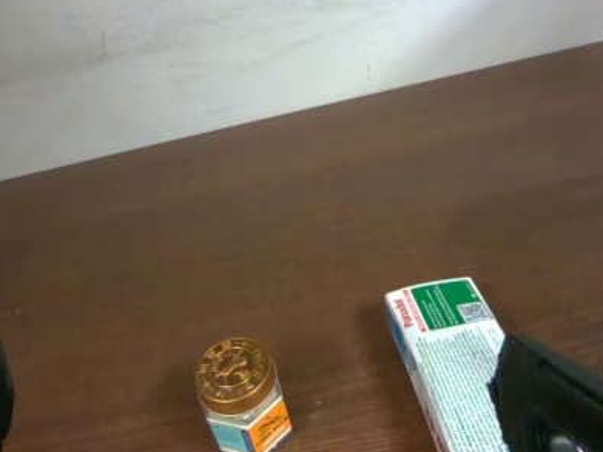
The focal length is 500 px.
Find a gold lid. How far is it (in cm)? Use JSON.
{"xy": [236, 369], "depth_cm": 24.1}
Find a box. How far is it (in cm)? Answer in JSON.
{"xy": [449, 337], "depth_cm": 25.8}
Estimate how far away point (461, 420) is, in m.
0.221
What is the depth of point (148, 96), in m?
0.617
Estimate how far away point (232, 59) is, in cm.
59.9
